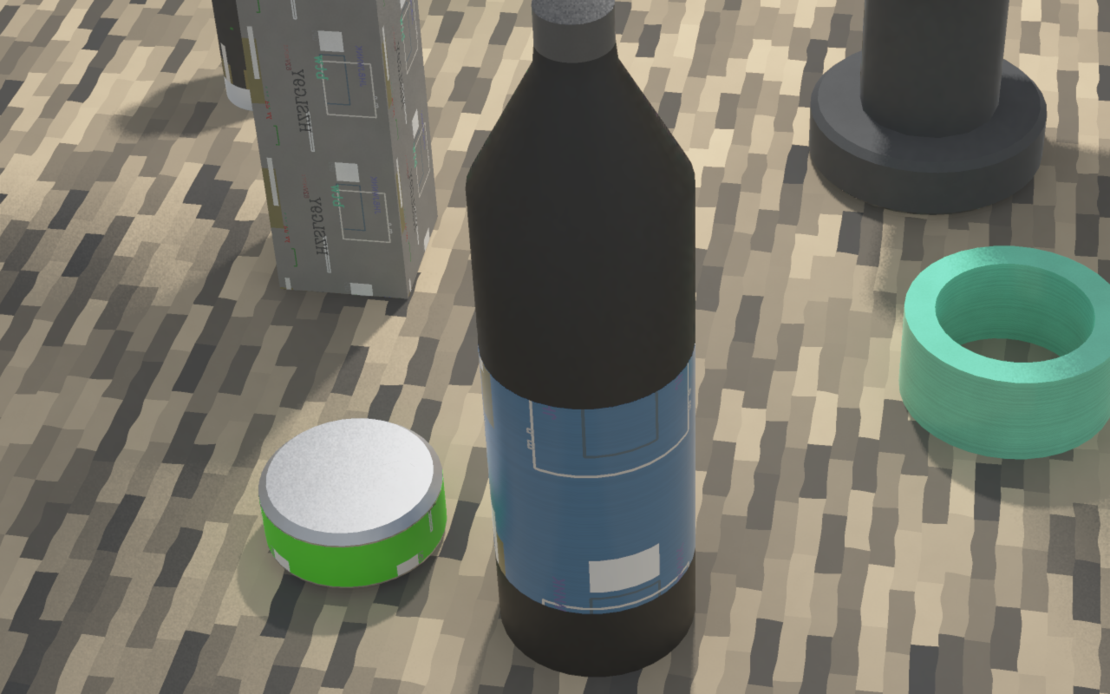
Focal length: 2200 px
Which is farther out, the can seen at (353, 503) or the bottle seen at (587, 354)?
the can
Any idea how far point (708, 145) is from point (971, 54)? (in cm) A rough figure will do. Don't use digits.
seventeen centimetres
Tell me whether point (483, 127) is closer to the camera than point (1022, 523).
no
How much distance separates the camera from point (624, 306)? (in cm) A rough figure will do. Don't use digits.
eighty-three centimetres
